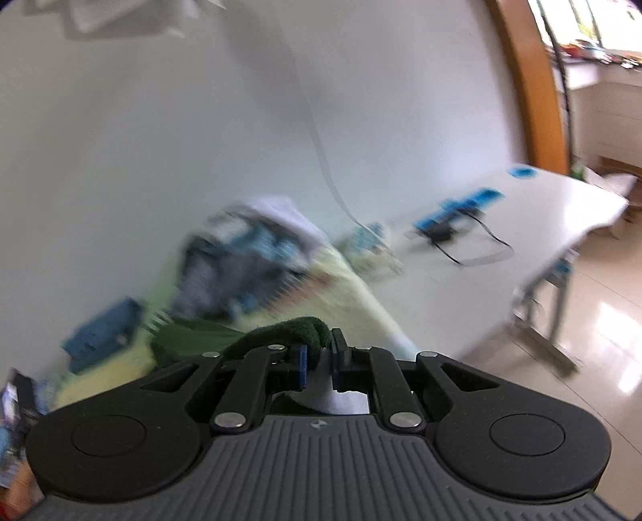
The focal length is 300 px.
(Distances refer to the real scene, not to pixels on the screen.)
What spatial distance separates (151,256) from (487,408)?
31.89 inches

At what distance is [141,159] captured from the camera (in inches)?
23.95

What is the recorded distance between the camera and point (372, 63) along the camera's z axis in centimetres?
68.1

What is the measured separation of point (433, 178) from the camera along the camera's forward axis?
866mm

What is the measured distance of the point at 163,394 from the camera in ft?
0.207

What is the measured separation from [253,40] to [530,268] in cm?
82.9

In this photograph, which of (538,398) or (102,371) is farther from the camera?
(102,371)

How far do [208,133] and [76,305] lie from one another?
641 mm

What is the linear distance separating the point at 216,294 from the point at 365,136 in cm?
55.8

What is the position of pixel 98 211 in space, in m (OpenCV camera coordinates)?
(-0.577, -0.127, 0.613)

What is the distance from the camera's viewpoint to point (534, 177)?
818mm

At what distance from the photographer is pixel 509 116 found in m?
0.873

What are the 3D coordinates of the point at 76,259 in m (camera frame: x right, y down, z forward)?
(-0.681, -0.002, 0.631)

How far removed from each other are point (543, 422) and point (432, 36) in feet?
3.346

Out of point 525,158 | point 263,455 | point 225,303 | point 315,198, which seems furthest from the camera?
point 525,158

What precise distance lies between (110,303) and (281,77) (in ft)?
2.538

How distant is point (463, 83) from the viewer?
0.775 metres

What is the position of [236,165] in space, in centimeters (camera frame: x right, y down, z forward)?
(-20.6, -23.5, 69.1)

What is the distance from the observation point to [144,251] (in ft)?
2.273

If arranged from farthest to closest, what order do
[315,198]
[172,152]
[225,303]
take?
[315,198]
[172,152]
[225,303]

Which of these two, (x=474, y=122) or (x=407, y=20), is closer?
(x=407, y=20)

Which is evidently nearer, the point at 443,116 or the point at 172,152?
the point at 172,152

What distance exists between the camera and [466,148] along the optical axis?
2.841 ft
